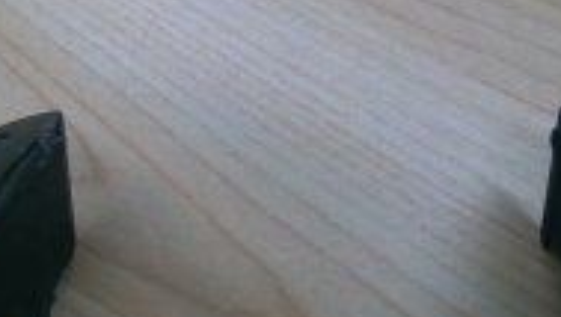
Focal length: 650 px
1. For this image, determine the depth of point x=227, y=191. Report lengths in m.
Around 0.112 metres
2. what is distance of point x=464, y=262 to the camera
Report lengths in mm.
Around 109 millimetres
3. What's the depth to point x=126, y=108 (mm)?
Around 118 millimetres
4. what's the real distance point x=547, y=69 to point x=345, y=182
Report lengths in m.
Around 0.046 metres
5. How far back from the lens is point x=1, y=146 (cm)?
Around 7.9 centimetres
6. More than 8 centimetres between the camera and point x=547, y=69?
Yes
